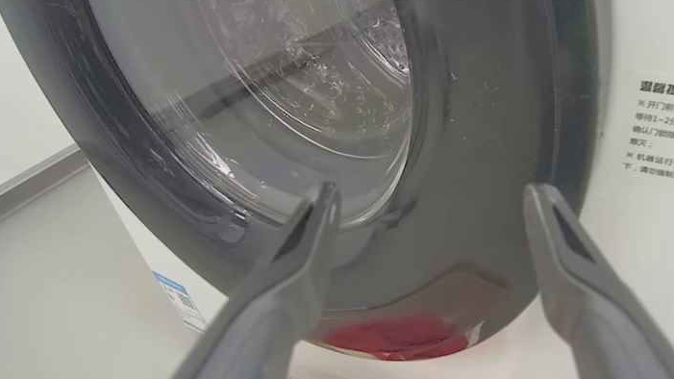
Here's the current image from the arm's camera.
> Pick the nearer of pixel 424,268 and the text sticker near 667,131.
the text sticker near 667,131
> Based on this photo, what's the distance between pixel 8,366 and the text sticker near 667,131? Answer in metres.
0.873 metres
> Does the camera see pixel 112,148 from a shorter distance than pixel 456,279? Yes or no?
no
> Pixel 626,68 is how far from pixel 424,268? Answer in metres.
0.144 metres
